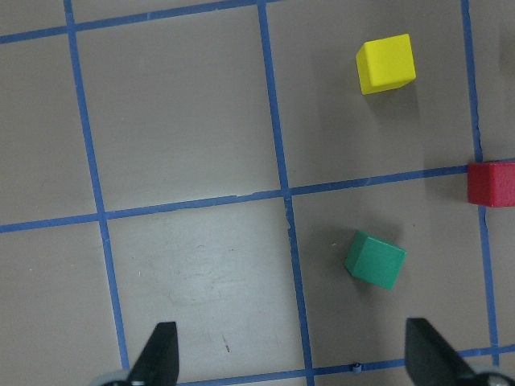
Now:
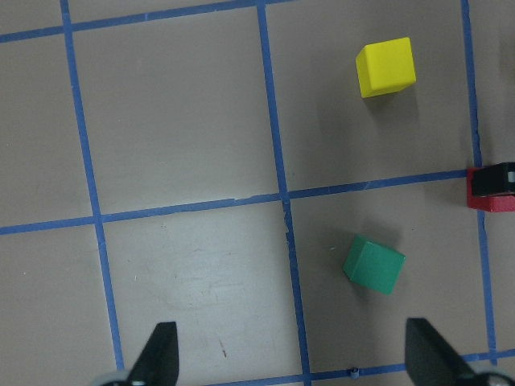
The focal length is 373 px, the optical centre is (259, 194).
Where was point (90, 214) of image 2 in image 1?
[94, 211]
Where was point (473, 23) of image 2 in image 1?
[473, 19]
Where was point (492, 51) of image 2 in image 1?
[492, 47]
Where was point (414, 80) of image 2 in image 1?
[414, 76]
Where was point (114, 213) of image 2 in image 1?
[118, 210]
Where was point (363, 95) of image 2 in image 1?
[363, 91]
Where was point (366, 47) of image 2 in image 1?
[366, 44]
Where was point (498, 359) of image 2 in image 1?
[500, 355]
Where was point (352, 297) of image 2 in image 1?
[353, 293]
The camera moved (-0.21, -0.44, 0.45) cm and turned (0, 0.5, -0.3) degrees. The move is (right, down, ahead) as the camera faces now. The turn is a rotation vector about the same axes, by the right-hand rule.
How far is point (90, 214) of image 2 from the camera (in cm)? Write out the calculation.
Match in image 1: (94, 211)
Lens distortion: small
Without the rotation = (94, 211) rotated by (0, -0.5, 0.3) degrees = (90, 210)
Shift in y = 210 - 214 = -4 px, too small to triangulate
Depth ≈ 47.4 cm
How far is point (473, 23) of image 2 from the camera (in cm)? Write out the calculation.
Match in image 1: (473, 19)
Lens distortion: small
Without the rotation = (473, 19) rotated by (0, -0.5, 0.3) degrees = (470, 21)
Shift in x = 470 - 473 = -3 px, too small to triangulate
Depth ≈ 44.7 cm
